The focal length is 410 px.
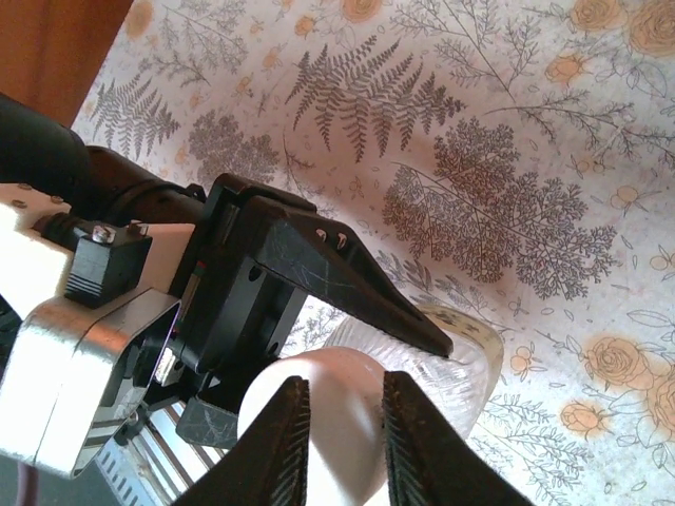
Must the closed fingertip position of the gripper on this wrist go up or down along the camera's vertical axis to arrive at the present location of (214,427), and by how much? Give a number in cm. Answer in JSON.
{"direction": "down", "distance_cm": 3.2}

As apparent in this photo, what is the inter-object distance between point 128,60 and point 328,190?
12.84 inches

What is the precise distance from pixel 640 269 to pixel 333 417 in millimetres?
229

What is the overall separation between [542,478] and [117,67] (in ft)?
1.90

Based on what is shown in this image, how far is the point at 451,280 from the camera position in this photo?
0.28 m

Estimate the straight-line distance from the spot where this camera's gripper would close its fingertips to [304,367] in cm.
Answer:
1.2

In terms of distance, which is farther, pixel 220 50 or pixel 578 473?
pixel 220 50

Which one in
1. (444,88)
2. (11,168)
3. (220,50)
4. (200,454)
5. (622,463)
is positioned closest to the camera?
(11,168)

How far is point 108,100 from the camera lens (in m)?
0.48

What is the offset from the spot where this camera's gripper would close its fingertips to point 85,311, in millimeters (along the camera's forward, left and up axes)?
(1, 62, 19)

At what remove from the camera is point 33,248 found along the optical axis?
9.7 centimetres

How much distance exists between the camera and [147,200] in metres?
0.18

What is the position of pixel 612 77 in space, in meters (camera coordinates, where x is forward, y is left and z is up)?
(0.254, -0.171, 0.112)

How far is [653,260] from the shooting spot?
0.769ft

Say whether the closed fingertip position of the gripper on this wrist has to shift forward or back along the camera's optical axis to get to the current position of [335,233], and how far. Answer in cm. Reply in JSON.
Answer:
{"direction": "forward", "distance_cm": 5.8}

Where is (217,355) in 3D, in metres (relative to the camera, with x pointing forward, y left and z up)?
(0.161, 0.048, -0.039)

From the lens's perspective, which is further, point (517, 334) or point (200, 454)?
point (200, 454)

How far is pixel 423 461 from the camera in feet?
0.20

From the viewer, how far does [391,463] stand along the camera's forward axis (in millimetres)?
89

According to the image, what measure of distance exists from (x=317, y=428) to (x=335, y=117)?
29.0 cm

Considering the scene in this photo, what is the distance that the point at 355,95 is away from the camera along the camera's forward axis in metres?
0.33

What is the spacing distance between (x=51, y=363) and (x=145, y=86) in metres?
0.45

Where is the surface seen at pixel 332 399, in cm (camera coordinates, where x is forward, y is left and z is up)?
(9.5, 0.1, -3.3)

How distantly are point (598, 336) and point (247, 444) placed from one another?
0.25 m

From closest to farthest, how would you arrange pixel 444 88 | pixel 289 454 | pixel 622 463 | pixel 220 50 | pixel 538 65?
pixel 289 454 < pixel 622 463 < pixel 538 65 < pixel 444 88 < pixel 220 50

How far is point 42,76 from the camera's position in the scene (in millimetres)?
513

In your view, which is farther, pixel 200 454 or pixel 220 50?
pixel 220 50
